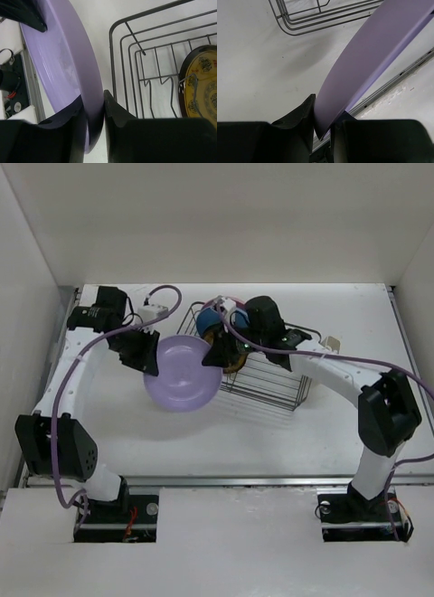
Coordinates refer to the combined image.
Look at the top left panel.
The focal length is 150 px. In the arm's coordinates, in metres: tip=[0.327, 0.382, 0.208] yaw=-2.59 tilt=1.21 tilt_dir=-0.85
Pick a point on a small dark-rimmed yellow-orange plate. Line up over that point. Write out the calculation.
Small dark-rimmed yellow-orange plate: at (205, 90)
Spot straight below the gripper: (134, 107)
Error right in the picture ~ 0.117 m
Error up in the picture ~ 0.015 m
Picture right, in the arm's axes = (cos(yaw), sin(yaw)) = (cos(-2.59), sin(-2.59)) = (-0.852, -0.524)
Picture up, in the arm's axes = (-sin(yaw), cos(yaw)) = (0.524, -0.852)
Move = error right * picture right + error up * picture up = 0.117 * (-0.852, -0.524) + 0.015 * (0.524, -0.852) = (-0.092, -0.074) m
New position = tip + move = (0.327, 0.382) + (-0.092, -0.074) = (0.235, 0.308) m
Length of the move = sqrt((-0.092)**2 + (-0.074)**2) = 0.118 m
Lined up to begin with (within 0.02 m)? 0.118 >= 0.02, so no
